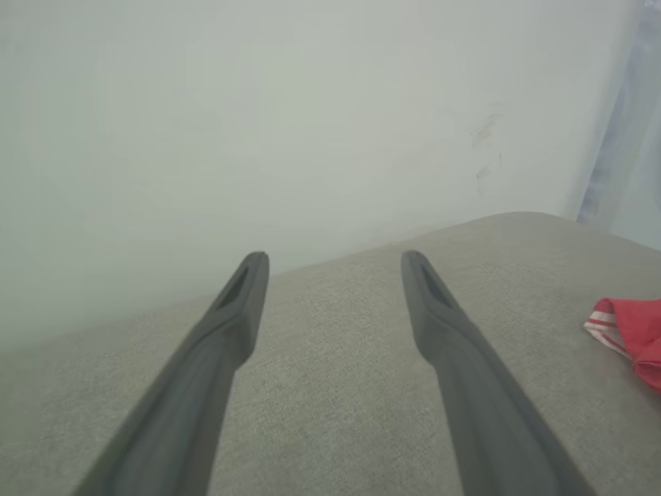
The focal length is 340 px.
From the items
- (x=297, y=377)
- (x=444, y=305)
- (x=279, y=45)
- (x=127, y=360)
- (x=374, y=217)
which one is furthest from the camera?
(x=374, y=217)

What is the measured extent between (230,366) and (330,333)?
0.708 feet

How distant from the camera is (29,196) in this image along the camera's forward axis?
0.382m

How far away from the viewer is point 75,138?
38.1 cm

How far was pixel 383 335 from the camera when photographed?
0.284 metres

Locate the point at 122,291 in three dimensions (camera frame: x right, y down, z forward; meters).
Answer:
(-0.281, 0.058, 0.468)

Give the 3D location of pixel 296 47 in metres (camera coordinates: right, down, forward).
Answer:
(-0.047, -0.272, 0.449)

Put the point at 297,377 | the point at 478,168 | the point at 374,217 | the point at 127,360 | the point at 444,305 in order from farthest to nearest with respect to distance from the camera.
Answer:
the point at 478,168, the point at 374,217, the point at 127,360, the point at 297,377, the point at 444,305

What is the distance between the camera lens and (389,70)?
0.524 meters

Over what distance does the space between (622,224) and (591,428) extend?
94.0 cm

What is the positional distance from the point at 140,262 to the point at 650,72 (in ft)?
3.691

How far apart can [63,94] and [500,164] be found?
75.9 centimetres

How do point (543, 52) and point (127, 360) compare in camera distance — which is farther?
point (543, 52)

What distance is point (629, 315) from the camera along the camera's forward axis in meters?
0.258

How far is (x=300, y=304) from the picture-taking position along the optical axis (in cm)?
33.4

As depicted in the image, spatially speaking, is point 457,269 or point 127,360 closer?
point 127,360

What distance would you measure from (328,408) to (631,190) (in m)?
1.019

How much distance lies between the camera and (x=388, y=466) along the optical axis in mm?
190

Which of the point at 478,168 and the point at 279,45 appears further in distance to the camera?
the point at 478,168

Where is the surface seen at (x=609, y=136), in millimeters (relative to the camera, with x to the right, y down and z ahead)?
(754, -301, 853)

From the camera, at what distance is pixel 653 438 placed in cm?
19.5

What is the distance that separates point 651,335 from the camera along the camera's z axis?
0.800 ft

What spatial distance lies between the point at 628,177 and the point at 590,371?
0.858m
